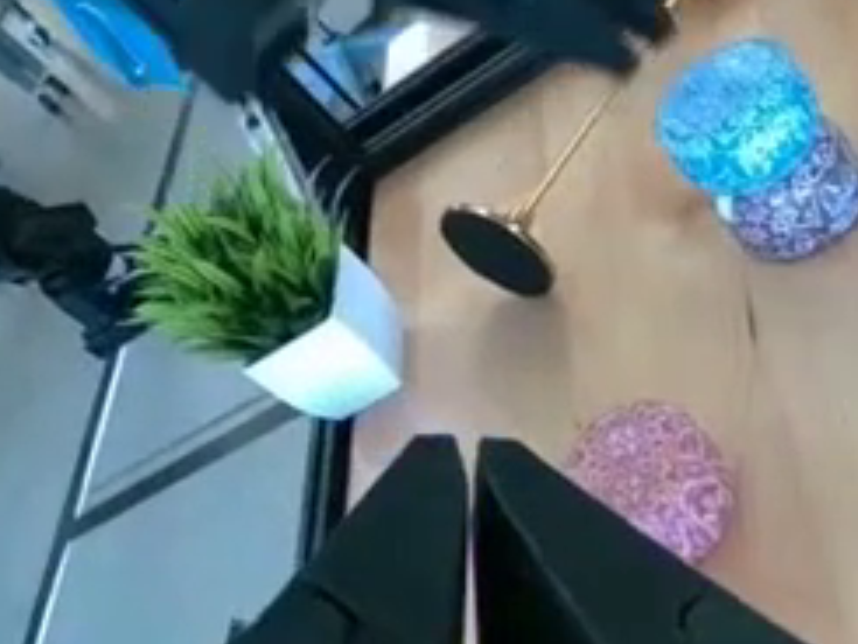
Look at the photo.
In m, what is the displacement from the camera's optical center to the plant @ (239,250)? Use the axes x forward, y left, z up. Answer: [0.574, 0.065, 0.022]
